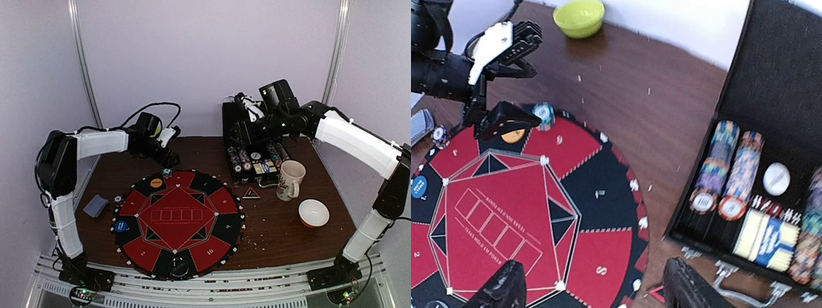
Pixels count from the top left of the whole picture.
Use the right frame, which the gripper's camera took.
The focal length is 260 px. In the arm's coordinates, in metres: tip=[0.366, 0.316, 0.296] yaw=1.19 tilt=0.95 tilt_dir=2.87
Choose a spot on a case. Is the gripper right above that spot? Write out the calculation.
Case: at (769, 45)
Going straight down, the gripper lands at: (622, 271)
Gap right in the picture: about 0.225 m
Gap up in the picture: about 0.239 m
Picture right, in the arm's axes = (cos(yaw), sin(yaw)) = (cos(1.19), sin(1.19)) = (0.372, 0.928)
Picture up, in the arm's axes = (-sin(yaw), cos(yaw)) = (-0.928, 0.372)
Move = gap right * picture right + gap up * picture up = 0.225 * (0.372, 0.928) + 0.239 * (-0.928, 0.372) = (-0.138, 0.298) m
Goal = tip + move = (0.366, 0.316) + (-0.138, 0.298) = (0.228, 0.614) m
Length of the move = sqrt((-0.138)^2 + 0.298^2) = 0.328 m
Lined up (within 0.02 m)? 0.328 >= 0.02, so no
